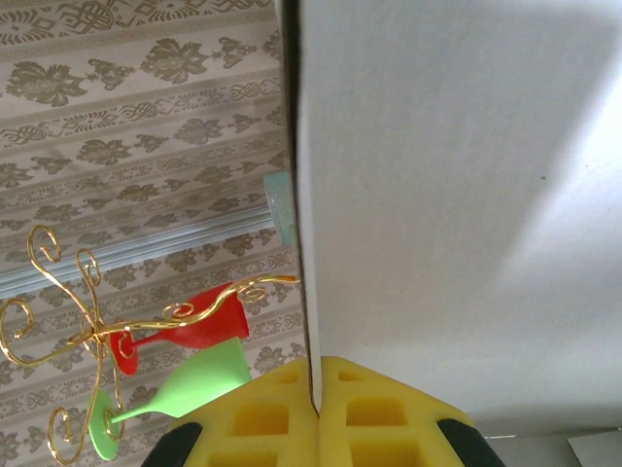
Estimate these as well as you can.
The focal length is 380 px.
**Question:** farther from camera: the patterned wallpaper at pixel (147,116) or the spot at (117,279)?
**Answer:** the spot at (117,279)

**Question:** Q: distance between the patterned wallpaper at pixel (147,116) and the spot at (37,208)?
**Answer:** approximately 28.4 cm

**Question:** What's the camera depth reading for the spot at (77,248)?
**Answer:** approximately 78.7 cm

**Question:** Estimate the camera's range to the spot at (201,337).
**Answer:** approximately 48.6 cm

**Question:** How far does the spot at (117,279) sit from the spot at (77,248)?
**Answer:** approximately 10.7 cm

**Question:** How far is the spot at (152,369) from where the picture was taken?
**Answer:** approximately 79.4 cm

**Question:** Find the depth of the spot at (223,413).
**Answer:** approximately 6.6 cm

